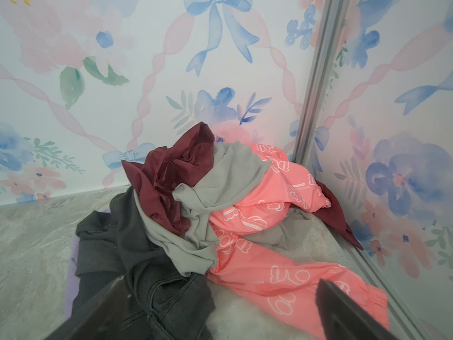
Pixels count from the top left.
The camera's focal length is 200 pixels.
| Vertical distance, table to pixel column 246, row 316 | 0 centimetres |
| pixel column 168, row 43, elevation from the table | 31 centimetres |
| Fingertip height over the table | 27 centimetres |
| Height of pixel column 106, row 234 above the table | 11 centimetres |
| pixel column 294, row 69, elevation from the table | 24 centimetres |
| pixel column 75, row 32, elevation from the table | 34 centimetres |
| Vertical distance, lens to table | 37 centimetres |
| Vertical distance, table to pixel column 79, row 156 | 9 centimetres |
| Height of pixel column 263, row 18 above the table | 34 centimetres |
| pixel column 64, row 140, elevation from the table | 14 centimetres |
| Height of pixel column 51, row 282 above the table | 0 centimetres |
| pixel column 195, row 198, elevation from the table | 15 centimetres |
